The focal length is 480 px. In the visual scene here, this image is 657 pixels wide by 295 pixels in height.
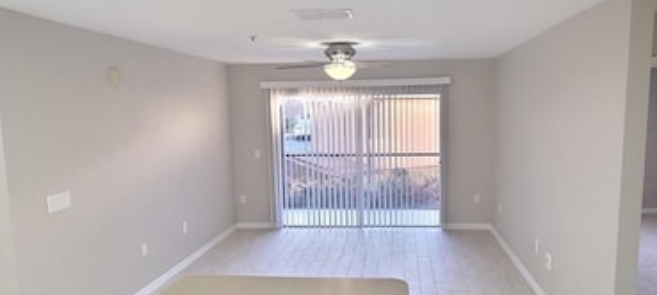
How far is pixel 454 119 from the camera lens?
6.27 m

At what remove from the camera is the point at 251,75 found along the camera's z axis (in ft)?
21.5

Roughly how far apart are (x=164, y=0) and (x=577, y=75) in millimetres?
2623

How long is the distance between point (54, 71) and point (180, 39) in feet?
3.79

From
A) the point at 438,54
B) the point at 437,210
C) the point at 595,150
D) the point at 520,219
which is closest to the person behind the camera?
the point at 595,150

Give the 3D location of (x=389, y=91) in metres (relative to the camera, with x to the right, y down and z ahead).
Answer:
(0.81, -0.73, 6.32)

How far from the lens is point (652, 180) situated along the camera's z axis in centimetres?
700

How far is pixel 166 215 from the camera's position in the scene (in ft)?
15.7

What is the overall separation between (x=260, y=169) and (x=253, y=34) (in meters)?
3.05

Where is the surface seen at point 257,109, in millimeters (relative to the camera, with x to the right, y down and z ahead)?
(-942, -505, 6614)

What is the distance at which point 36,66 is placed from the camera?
10.3 ft

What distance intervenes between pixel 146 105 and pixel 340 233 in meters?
2.97

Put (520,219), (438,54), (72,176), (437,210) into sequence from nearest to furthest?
(72,176) < (520,219) < (438,54) < (437,210)

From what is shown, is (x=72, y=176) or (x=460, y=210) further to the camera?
(x=460, y=210)

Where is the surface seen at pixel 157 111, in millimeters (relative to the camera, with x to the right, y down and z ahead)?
(-1583, -331, 4639)

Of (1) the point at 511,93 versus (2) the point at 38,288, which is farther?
(1) the point at 511,93

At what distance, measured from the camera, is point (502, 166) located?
567cm

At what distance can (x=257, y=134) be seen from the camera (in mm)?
6661

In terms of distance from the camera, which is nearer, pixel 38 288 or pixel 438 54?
pixel 38 288

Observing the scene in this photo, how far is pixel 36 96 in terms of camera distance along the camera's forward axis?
313cm

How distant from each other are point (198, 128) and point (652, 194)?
6.66 m

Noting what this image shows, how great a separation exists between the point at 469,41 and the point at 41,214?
3716 mm

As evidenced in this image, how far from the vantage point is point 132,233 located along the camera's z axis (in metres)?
4.19
